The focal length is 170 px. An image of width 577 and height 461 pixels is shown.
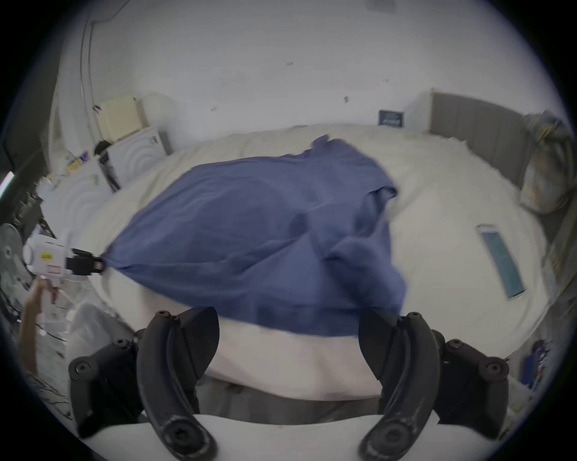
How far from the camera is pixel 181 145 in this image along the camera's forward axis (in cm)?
129.8

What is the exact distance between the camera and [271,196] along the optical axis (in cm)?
32.8

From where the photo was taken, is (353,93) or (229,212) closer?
(229,212)

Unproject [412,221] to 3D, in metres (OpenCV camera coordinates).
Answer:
(0.207, -0.016, 0.237)

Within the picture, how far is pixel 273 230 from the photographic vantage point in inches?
10.33

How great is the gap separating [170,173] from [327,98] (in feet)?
3.33

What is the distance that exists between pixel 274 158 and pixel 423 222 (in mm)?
425

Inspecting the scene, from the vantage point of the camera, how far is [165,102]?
994 mm

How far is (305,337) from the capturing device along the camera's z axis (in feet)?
0.48

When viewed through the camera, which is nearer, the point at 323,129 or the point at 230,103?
the point at 323,129

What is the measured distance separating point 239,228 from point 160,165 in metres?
1.04

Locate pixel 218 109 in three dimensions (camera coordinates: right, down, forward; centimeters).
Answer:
(-54.2, -93.8, 103.9)

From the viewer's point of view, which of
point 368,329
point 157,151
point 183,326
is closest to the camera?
point 183,326

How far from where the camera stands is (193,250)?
0.825 ft

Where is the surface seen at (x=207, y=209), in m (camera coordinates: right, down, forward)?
(-0.169, -0.043, 0.328)

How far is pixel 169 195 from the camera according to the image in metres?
0.43

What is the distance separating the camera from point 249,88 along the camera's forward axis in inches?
35.55

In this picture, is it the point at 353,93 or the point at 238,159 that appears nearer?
the point at 238,159

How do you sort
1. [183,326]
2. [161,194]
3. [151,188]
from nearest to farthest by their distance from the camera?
1. [183,326]
2. [161,194]
3. [151,188]

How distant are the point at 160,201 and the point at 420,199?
652mm

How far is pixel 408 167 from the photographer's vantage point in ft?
1.18

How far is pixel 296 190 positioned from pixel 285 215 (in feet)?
0.25

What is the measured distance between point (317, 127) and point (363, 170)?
630 mm
